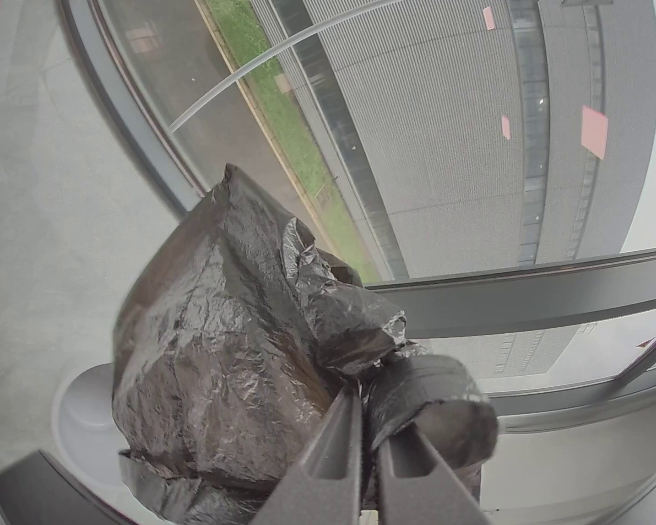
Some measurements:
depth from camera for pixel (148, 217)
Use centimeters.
55 cm

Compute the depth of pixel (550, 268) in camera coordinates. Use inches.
20 in

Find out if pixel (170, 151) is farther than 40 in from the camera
Nope

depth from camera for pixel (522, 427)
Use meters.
1.30 m

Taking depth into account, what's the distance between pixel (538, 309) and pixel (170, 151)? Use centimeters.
107 cm

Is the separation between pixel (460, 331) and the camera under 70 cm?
Yep

